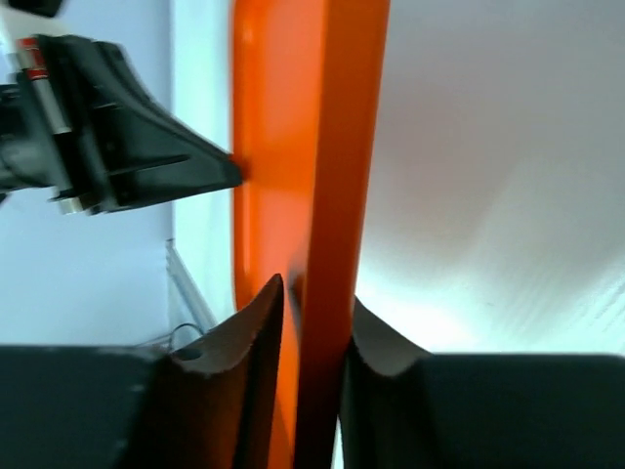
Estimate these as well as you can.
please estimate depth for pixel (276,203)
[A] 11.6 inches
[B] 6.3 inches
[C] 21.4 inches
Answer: B
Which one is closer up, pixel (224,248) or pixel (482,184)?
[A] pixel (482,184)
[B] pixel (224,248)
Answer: A
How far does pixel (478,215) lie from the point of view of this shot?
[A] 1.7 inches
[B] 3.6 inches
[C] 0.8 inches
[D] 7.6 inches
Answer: D
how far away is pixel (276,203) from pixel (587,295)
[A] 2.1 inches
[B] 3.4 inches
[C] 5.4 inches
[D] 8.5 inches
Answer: C
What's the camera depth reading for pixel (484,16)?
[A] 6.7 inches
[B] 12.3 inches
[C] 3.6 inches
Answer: A
